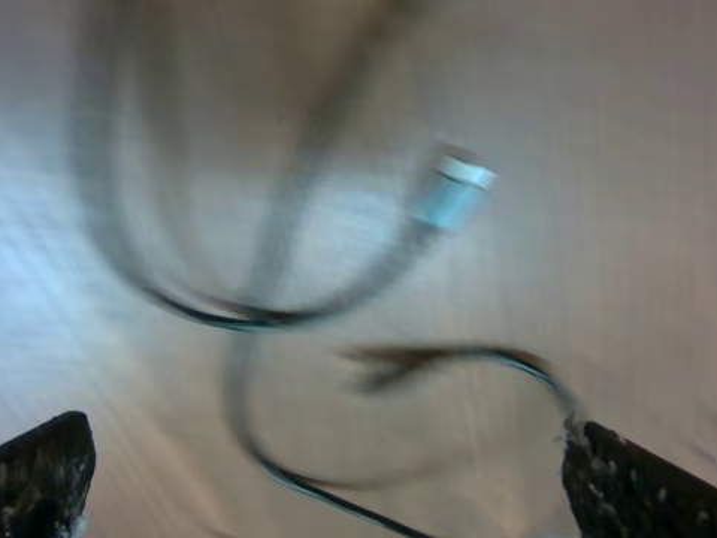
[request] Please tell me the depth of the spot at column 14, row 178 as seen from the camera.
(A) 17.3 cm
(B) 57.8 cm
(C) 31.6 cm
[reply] (A) 17.3 cm
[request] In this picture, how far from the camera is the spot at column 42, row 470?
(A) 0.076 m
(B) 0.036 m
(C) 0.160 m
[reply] (A) 0.076 m
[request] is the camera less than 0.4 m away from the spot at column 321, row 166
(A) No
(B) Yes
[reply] (B) Yes
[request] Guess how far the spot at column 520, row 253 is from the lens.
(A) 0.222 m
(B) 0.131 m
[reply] (A) 0.222 m
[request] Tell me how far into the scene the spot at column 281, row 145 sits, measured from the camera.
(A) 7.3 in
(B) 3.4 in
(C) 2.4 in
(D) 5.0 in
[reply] (A) 7.3 in
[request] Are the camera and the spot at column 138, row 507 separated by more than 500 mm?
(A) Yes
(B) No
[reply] (B) No
